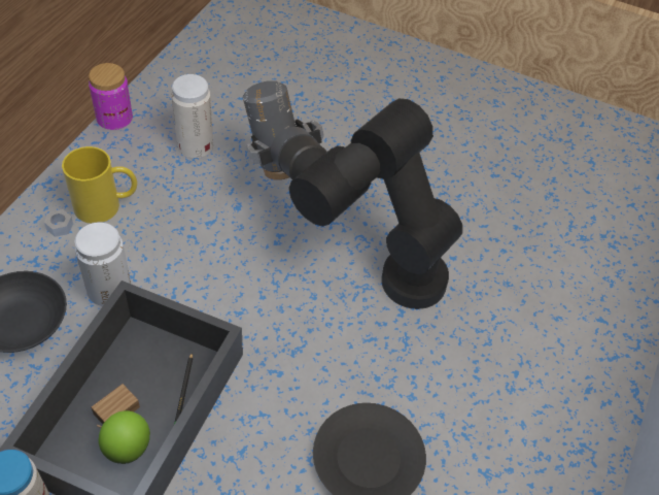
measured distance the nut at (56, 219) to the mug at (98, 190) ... 0.3 ft
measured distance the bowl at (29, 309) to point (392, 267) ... 1.9 ft
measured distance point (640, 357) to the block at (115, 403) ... 2.6 ft
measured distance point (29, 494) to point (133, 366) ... 0.9 ft
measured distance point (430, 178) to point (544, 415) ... 1.6 ft
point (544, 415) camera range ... 4.1 ft
